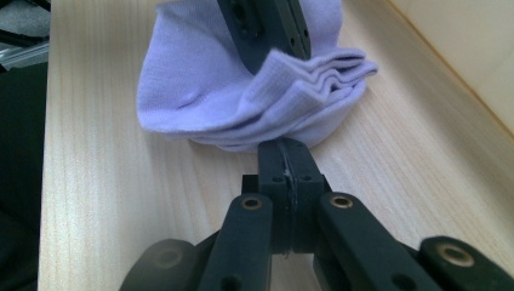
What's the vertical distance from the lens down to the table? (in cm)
10.7
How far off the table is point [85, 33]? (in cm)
0.0
